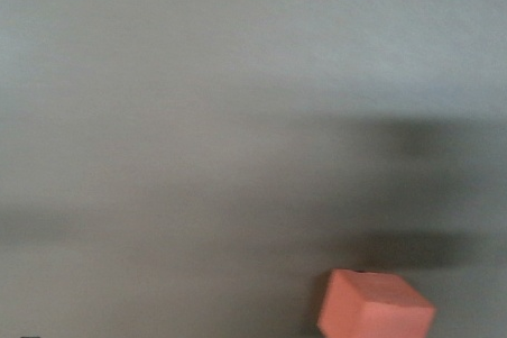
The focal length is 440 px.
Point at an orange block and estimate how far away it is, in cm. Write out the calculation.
Location: (376, 320)
Edge pixels: (319, 314), (430, 324)
Size in pixels = √((430 − 319)² + (324 − 314)²) = 111 px
Actual size ≈ 8.9 cm
Depth = focal length × actual size / size in pixels = 440 × 8.9 / 111 = 35.3 cm
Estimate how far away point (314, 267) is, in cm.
38.8
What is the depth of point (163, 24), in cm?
32.2
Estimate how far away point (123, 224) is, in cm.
36.2
